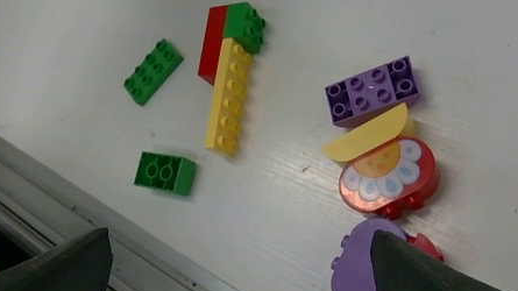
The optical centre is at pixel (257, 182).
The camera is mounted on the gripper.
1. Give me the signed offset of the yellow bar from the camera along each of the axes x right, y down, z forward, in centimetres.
(-2.4, -6.9, 37.5)
